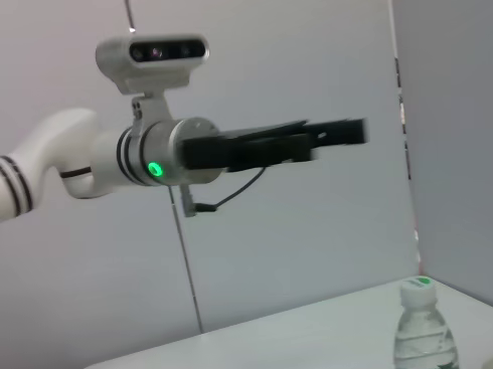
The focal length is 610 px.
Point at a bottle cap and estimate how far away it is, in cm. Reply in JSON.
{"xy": [419, 289], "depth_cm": 53.5}
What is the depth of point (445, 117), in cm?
93.5
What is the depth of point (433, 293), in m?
0.540
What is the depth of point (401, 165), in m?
1.062
